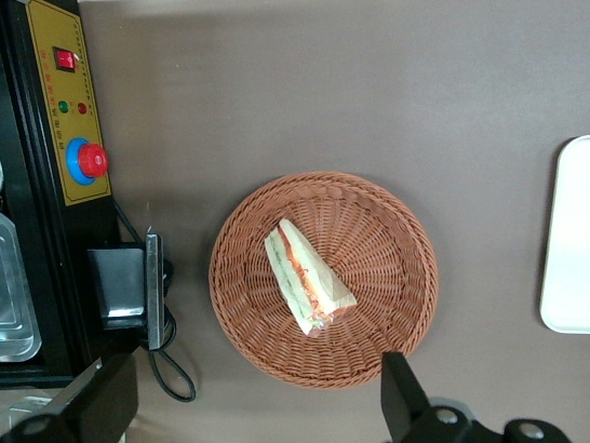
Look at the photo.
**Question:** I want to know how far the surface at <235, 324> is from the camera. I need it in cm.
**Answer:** ~57.0 centimeters

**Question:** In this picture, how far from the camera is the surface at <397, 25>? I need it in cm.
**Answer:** ~51.0 centimeters

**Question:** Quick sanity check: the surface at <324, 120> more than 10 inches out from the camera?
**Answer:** yes

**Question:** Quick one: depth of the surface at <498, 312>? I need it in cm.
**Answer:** ~57.0 centimeters

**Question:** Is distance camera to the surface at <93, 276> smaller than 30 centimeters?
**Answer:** no

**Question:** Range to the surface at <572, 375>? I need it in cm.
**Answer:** ~57.5 centimeters

